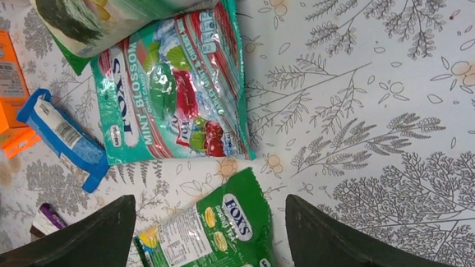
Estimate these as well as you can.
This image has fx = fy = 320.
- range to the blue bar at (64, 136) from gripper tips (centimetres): 28.1
